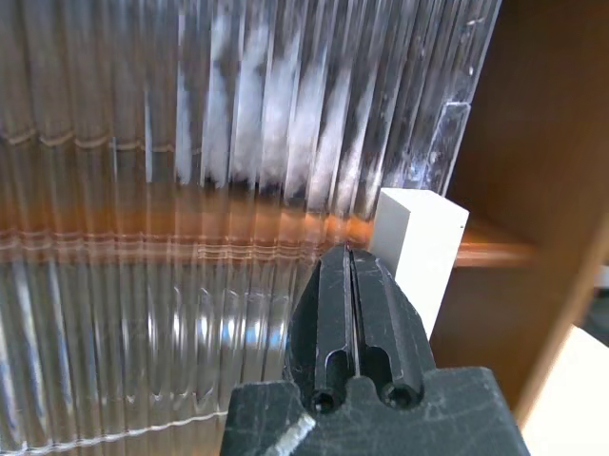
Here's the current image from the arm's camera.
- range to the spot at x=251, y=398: 6 cm
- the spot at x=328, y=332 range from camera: 7 cm
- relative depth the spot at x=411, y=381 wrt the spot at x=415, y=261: -4 cm
